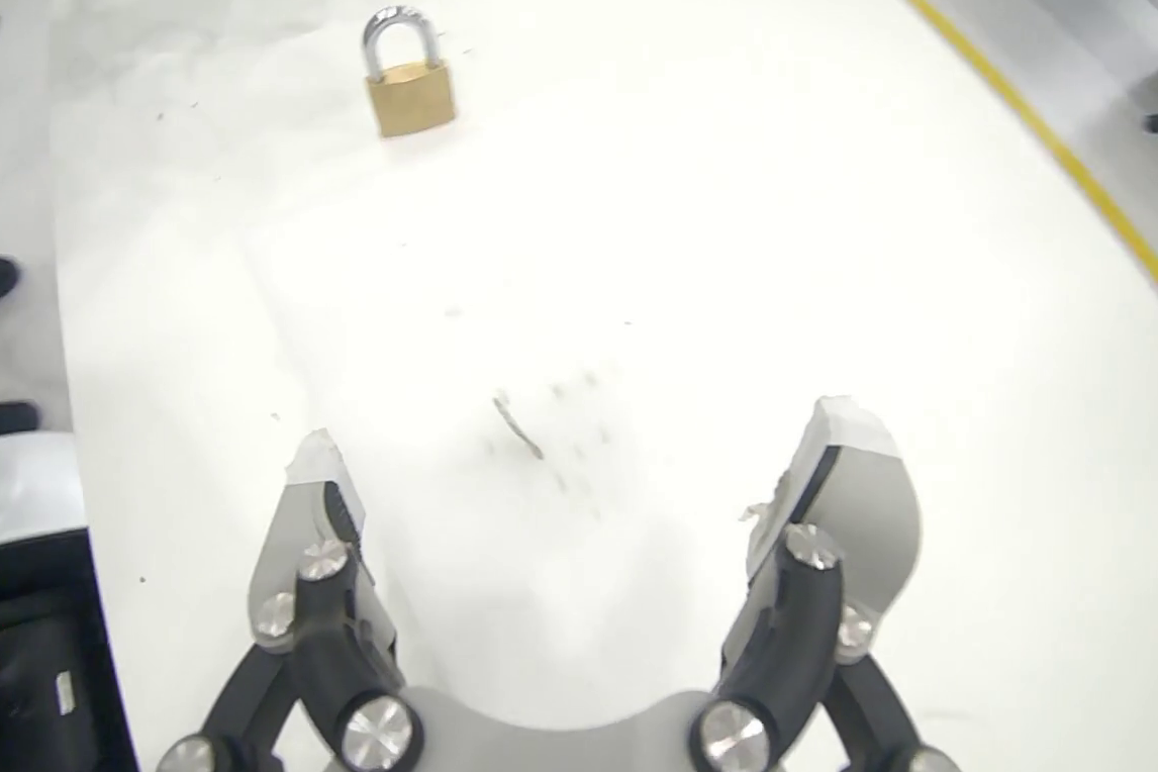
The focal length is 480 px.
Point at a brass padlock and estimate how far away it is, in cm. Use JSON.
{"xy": [411, 97], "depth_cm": 25.7}
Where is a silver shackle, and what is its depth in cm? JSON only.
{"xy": [394, 15], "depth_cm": 23.4}
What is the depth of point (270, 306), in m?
0.235
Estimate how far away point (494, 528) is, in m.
0.204
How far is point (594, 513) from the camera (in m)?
0.207
